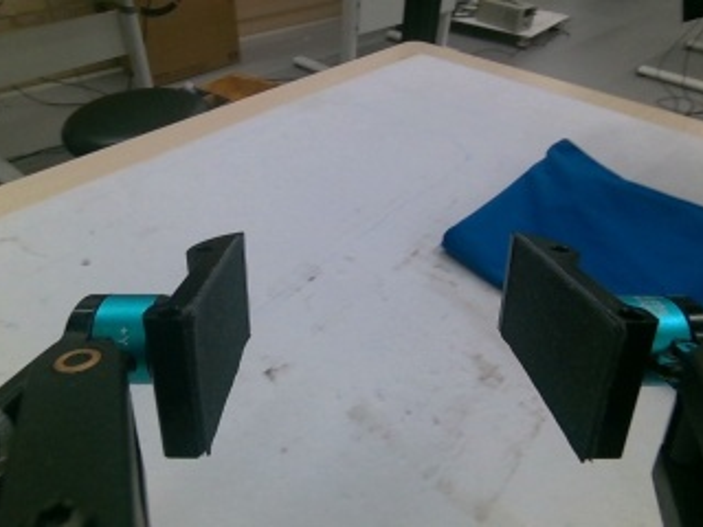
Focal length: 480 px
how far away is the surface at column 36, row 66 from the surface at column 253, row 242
Approx. 154cm
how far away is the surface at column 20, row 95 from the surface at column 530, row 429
Approx. 242cm
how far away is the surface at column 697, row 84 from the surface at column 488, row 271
Approx. 271cm
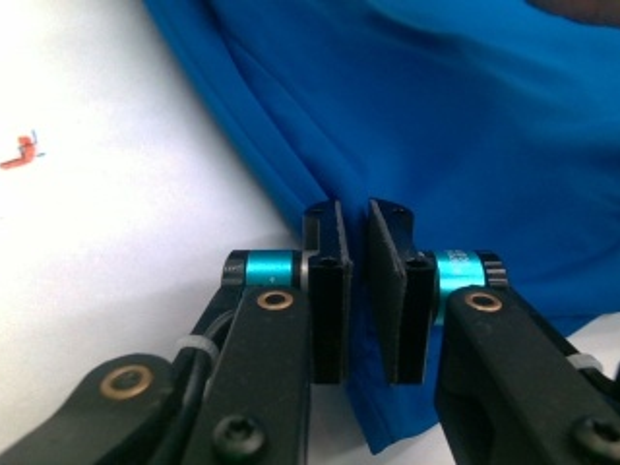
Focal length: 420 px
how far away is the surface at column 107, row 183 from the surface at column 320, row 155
Approx. 6cm
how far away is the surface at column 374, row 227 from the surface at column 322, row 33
Approx. 9cm
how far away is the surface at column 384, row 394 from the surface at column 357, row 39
Approx. 12cm
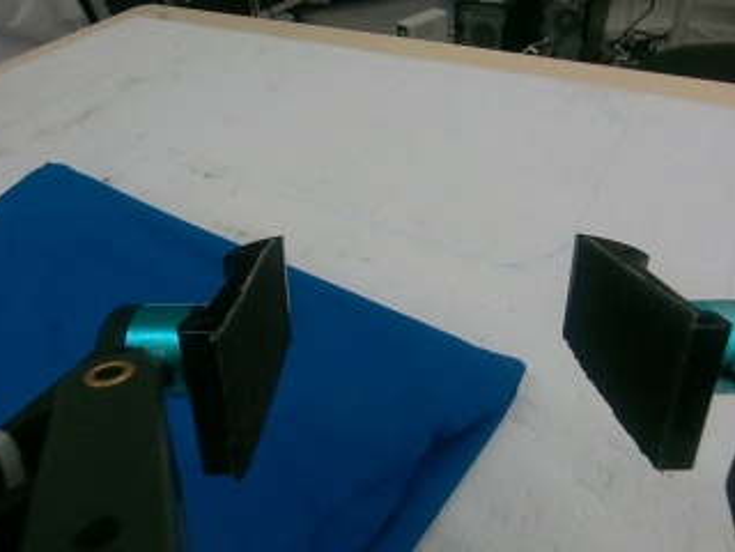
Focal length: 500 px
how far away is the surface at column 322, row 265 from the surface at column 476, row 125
Approx. 16cm
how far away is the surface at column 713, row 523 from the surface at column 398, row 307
Approx. 14cm
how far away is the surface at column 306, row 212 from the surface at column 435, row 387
Approx. 14cm
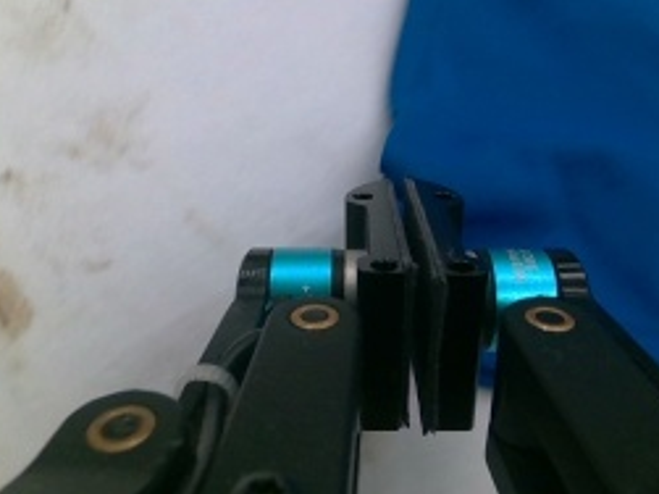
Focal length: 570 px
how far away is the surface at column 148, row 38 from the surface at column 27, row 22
Approx. 3cm
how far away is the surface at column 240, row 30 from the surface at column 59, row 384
Approx. 10cm
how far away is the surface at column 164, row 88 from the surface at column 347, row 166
Approx. 5cm
